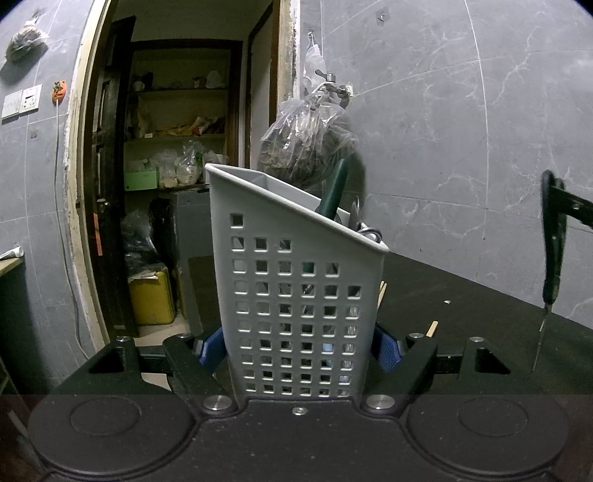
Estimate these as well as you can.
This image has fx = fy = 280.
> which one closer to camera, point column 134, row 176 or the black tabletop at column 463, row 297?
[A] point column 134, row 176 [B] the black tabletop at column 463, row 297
[B] the black tabletop at column 463, row 297
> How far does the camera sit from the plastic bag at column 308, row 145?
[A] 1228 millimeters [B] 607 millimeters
[B] 607 millimeters
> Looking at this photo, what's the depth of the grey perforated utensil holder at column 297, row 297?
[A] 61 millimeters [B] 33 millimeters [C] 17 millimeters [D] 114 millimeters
[D] 114 millimeters
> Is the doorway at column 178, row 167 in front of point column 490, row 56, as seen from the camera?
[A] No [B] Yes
[A] No
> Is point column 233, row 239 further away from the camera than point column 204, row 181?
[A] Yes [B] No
[B] No
